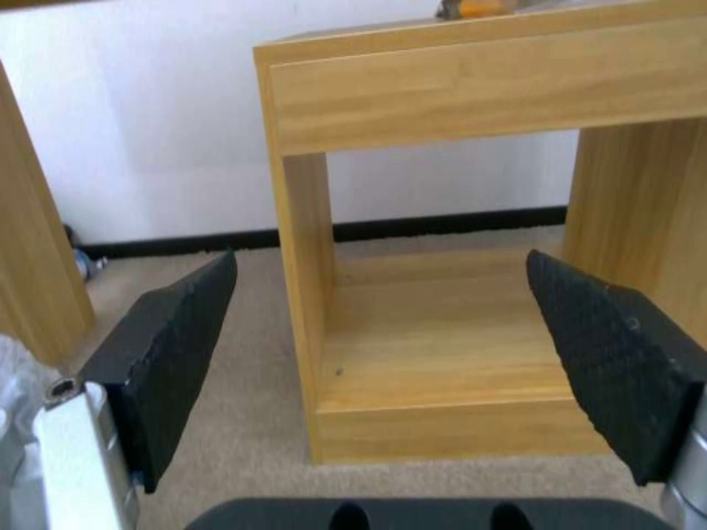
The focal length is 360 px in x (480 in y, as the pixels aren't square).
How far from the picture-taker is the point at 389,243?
1144 millimetres

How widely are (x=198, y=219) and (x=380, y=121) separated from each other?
37.42 inches

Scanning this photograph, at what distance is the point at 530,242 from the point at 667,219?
56.5cm

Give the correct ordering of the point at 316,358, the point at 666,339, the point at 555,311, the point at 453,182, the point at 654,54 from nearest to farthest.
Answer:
the point at 666,339, the point at 555,311, the point at 654,54, the point at 316,358, the point at 453,182

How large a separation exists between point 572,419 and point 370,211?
0.719m

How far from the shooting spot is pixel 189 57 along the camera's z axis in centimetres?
99.6

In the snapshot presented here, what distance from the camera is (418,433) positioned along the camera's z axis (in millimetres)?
581

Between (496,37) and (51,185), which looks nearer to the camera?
(496,37)

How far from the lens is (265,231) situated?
118.0 cm

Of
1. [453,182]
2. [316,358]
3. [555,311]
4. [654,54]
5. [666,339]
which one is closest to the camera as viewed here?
[666,339]

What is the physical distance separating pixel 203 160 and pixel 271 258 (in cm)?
31.0

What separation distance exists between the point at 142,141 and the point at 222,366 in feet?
2.157

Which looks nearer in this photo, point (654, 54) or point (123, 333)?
point (123, 333)

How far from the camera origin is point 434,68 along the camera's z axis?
1.216ft

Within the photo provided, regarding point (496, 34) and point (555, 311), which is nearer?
point (555, 311)

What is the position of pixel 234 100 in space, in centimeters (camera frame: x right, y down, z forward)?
(-34.7, -36.1, 103.3)

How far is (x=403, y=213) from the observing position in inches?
44.67

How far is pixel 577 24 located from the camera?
1.132ft

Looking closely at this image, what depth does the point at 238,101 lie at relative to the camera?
103.3cm

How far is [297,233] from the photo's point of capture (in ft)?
1.640

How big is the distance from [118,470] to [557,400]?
610mm

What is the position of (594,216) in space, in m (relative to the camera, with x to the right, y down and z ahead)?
(0.471, -0.073, 0.696)

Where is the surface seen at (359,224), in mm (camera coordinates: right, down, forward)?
(15, -100, 1151)
